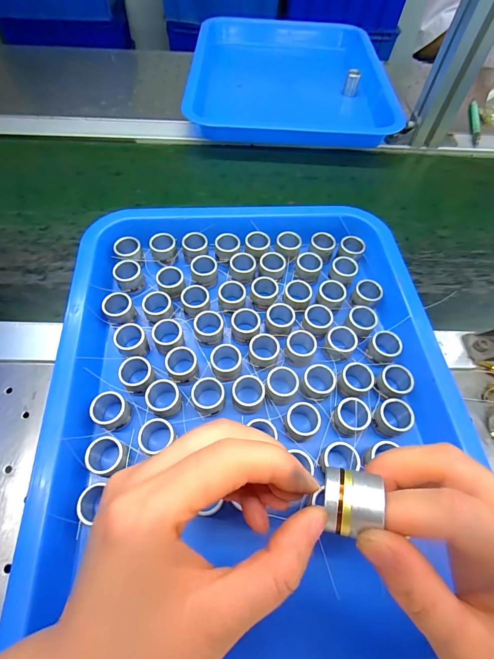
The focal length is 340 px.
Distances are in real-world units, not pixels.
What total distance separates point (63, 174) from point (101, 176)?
0.142ft

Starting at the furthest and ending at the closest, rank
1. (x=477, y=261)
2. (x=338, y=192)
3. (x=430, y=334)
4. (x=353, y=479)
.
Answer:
1. (x=338, y=192)
2. (x=477, y=261)
3. (x=430, y=334)
4. (x=353, y=479)

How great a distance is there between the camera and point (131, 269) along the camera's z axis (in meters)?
0.314

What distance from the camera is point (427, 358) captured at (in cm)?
26.8

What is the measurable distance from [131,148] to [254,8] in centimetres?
128.5

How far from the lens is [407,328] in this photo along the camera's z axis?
0.944ft

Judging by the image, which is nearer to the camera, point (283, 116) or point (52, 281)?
point (52, 281)

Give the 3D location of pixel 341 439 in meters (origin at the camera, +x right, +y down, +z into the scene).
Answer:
(0.073, 0.085, 0.259)

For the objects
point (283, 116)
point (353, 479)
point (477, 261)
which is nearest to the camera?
point (353, 479)

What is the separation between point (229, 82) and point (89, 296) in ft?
1.523

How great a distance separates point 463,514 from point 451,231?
369 mm

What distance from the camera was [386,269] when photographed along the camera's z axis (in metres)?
0.321

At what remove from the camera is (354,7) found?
121.6 cm

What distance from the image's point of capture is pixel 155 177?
42.7 centimetres

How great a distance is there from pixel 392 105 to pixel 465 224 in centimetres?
20.9

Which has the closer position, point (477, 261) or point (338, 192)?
point (477, 261)

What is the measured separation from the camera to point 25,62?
1.456 m

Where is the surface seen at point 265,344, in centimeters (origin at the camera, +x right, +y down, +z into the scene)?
(1.6, 1.3, 29.5)

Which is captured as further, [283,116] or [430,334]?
[283,116]

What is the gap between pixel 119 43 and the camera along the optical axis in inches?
58.34

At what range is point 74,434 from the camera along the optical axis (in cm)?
23.6

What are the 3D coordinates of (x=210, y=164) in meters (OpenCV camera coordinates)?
(-0.048, -0.221, 0.450)

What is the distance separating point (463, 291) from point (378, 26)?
1.486m
